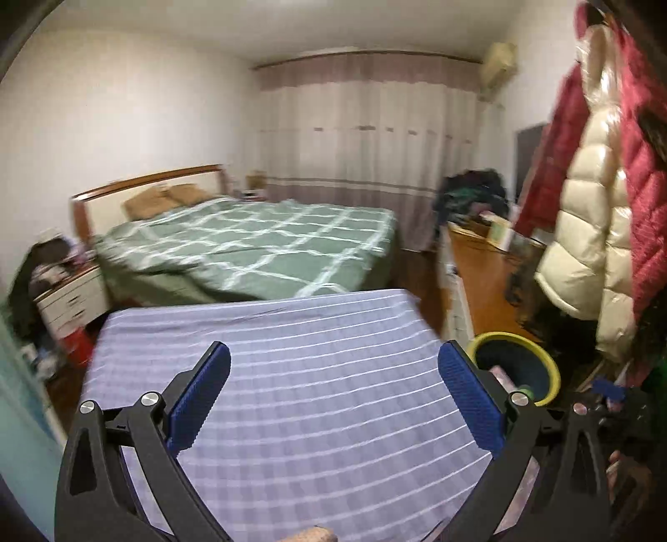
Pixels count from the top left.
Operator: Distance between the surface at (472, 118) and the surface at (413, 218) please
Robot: roughly 1467 mm
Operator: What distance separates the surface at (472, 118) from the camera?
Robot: I'd estimate 2222 mm.
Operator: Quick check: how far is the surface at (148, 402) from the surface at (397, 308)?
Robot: Looks like 477 mm.
